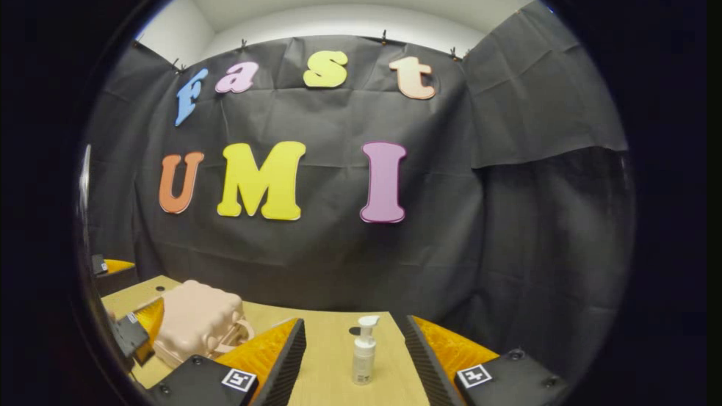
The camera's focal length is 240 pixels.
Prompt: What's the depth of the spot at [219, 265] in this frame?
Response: 32.7 inches

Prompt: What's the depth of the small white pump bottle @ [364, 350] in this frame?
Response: 15.8 inches

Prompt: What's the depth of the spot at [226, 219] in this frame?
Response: 33.8 inches

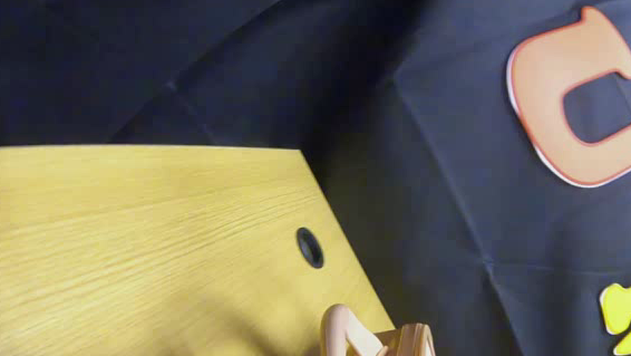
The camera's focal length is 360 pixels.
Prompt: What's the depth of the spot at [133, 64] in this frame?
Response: 18.0 inches

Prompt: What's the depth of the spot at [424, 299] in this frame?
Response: 19.1 inches

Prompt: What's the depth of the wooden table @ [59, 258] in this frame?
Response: 5.2 inches

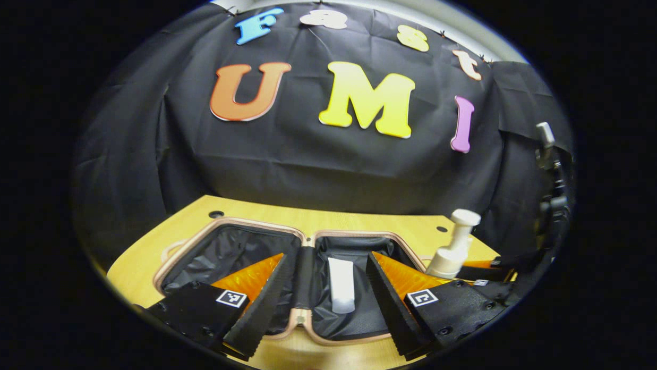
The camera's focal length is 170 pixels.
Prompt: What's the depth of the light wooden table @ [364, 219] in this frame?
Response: 22.9 inches

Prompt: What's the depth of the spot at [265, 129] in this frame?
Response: 20.1 inches

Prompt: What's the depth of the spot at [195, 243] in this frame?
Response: 8.8 inches

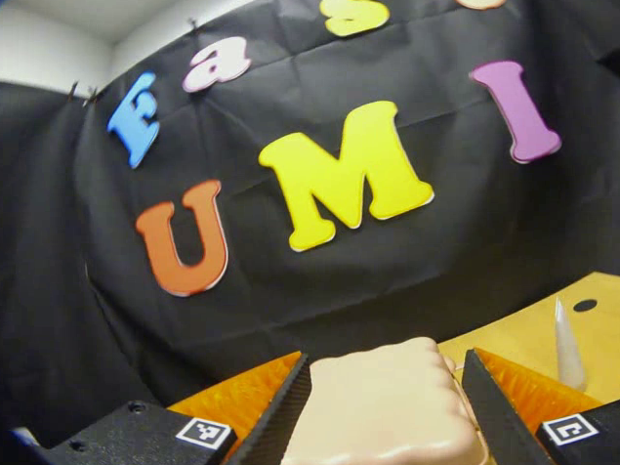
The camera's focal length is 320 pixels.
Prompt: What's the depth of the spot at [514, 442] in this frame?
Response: 2.1 inches

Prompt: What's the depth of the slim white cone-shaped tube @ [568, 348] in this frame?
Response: 9.2 inches

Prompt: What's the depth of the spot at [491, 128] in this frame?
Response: 22.3 inches

